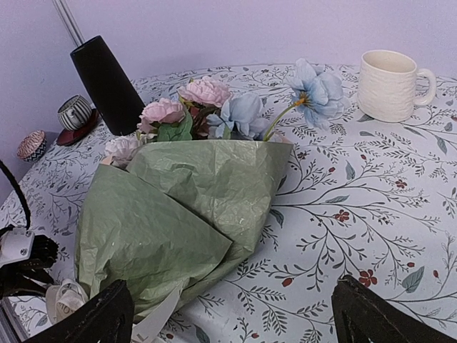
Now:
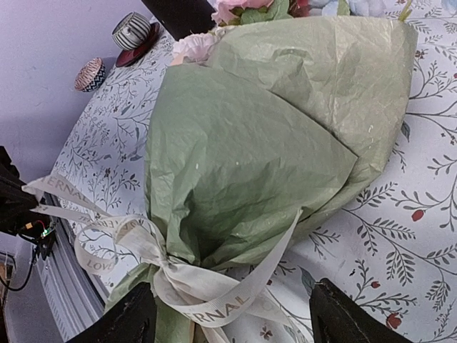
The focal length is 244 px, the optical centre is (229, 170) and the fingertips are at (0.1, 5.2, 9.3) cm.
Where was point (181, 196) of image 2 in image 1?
[101, 263]
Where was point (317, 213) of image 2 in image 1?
[200, 282]
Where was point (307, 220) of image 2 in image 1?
[192, 287]
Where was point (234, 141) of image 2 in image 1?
[139, 228]
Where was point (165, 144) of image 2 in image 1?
[92, 225]
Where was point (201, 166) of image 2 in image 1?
[115, 244]
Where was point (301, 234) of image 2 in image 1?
[188, 297]
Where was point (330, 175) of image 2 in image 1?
[209, 254]
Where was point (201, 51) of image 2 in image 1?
[126, 153]
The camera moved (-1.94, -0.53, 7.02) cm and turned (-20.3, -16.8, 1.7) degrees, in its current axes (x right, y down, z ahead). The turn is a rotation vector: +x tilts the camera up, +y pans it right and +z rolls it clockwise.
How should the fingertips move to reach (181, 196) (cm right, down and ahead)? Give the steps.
Same point in image 1: (101, 263)
Lens distortion: too large to triangulate
Estimated depth ≈ 15.3 cm
Right of the camera = (x - centre x) × depth / focal length = (181 - 229) × 15.3 / 244 = -3.0 cm
Down from the camera = (y - centre y) × depth / focal length = (196 - 170) × 15.3 / 244 = 1.6 cm
Offset = (right, down, depth) - fingertips = (-3.0, 1.6, 15.3) - (0.1, 5.2, 9.3) = (-3.1, -3.6, 6.0) cm
Is that point where the fingertips would close? no
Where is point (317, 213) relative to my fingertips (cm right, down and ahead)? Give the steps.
Same point in image 1: (200, 282)
Lens distortion: too large to triangulate
Estimated depth ≈ 16.0 cm
Right of the camera ≈ 6.1 cm
Down from the camera ≈ 3.0 cm
Offset = (right, down, depth) - fingertips = (6.1, 3.0, 16.0) - (0.1, 5.2, 9.3) = (6.0, -2.2, 6.7) cm
Is that point where the fingertips would close? no
